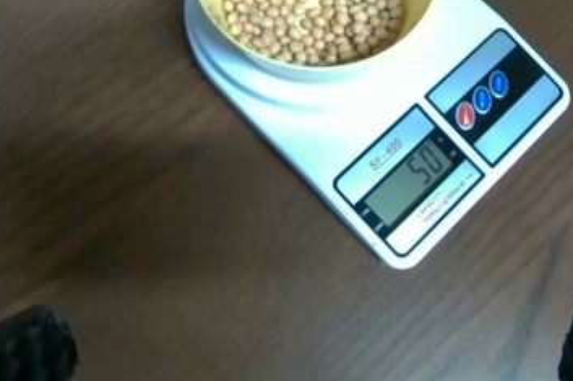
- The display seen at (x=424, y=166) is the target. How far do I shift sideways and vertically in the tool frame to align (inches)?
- Right: 2.2 inches, down: 2.3 inches
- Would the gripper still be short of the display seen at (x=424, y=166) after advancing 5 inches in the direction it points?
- Yes
